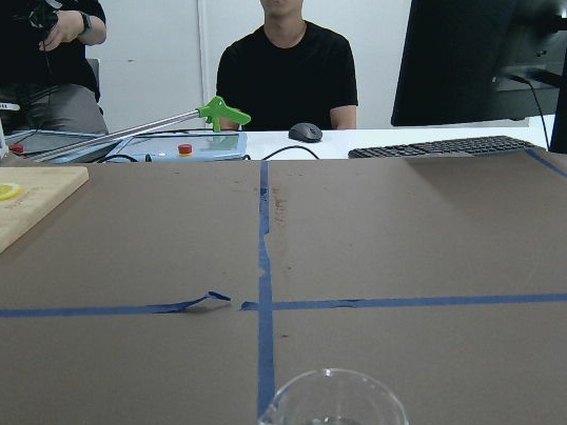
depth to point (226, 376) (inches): 11.3
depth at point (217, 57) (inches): 98.1
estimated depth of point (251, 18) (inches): 95.9
